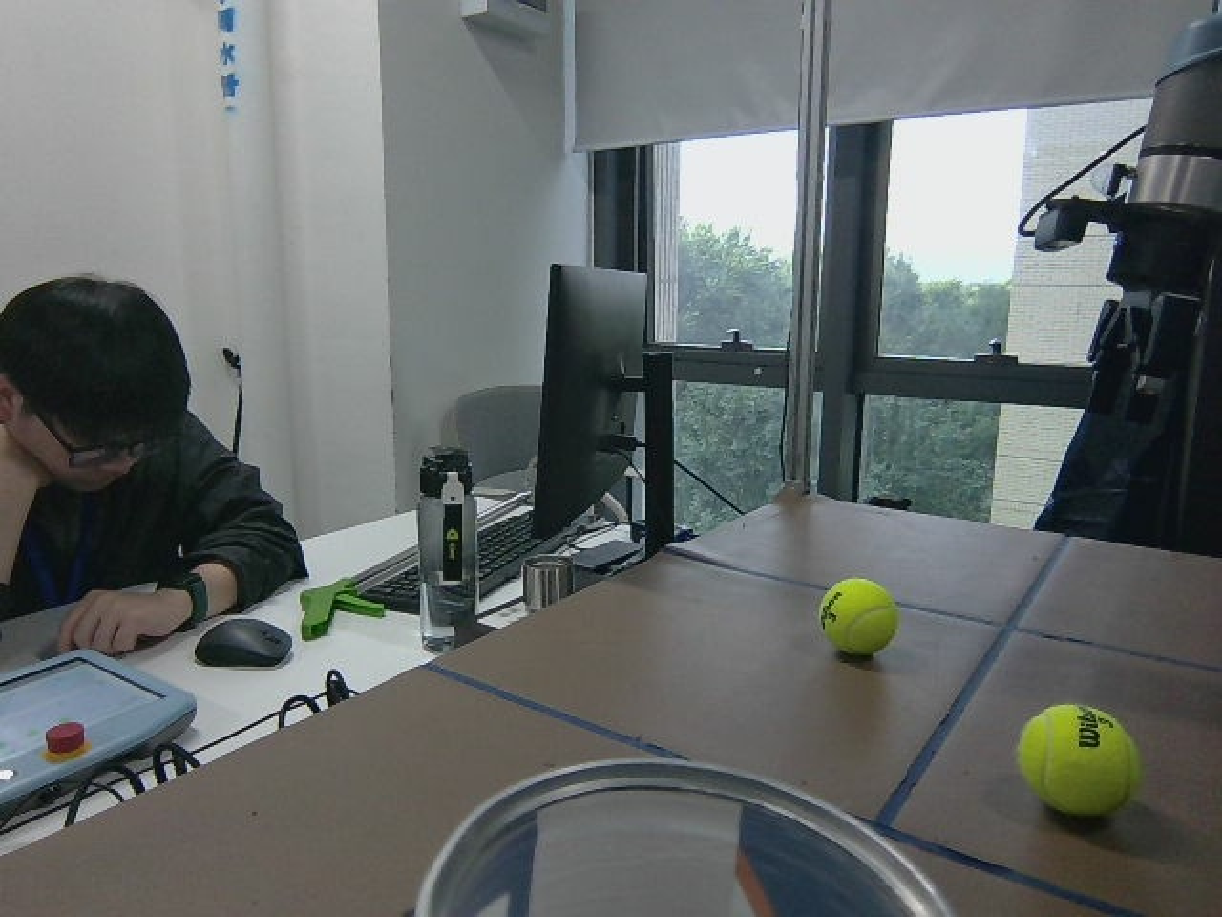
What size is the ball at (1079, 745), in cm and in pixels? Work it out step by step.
True size ≈ 6.5 cm
Edges: (1079, 705), (1079, 814)
Size in pixels = 814 - 705 = 109 px
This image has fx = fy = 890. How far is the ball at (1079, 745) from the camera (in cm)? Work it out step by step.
Distance from the camera = focal length * true size / size in pixels = 890 * 6.5 / 109 = 53.1 cm
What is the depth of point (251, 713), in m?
0.892
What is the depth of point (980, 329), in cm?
256.7
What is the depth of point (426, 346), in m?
2.456
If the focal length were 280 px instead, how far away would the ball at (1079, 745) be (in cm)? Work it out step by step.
Distance from the camera = focal length * true size / size in pixels = 280 * 6.5 / 109 = 16.7 cm
